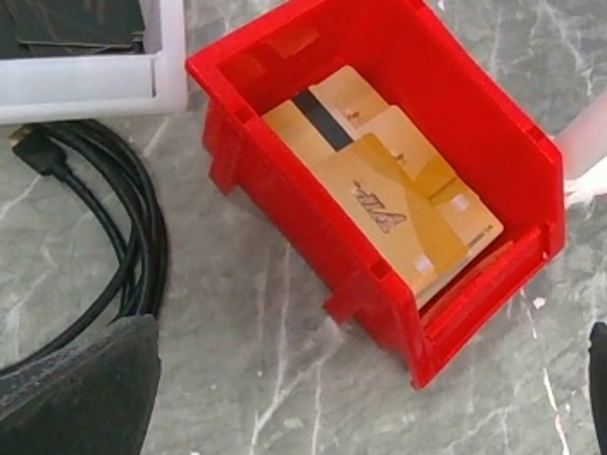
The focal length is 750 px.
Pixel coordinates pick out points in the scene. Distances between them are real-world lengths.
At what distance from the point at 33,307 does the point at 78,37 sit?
0.14 m

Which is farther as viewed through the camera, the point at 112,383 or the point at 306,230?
the point at 306,230

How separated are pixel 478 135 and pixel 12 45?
0.776 feet

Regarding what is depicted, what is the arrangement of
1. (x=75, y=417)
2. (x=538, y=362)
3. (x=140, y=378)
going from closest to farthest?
(x=75, y=417)
(x=140, y=378)
(x=538, y=362)

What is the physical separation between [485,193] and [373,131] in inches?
2.80

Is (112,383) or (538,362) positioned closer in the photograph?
(112,383)

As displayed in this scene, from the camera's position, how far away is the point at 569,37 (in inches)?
19.22

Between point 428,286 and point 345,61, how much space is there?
136 mm

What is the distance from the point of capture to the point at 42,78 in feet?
1.16

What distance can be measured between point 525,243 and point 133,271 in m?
0.20

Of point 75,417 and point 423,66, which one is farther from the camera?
point 423,66

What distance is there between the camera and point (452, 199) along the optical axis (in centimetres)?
40.6

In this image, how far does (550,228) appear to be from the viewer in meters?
0.38

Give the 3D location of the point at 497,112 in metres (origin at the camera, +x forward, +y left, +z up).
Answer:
(0.362, -0.097, 0.057)

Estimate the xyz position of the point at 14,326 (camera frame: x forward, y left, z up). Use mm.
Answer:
(356, 130, -45)

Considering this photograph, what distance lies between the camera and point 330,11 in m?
0.37

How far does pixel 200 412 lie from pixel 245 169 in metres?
0.12

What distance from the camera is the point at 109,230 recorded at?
375 millimetres

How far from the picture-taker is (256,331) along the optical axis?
377mm

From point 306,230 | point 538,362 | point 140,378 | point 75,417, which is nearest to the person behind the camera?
point 75,417

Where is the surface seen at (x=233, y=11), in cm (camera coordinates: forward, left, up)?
(43.9, 3.8, 12.4)

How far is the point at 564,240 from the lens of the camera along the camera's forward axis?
39.1 centimetres

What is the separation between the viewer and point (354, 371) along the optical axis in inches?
14.96
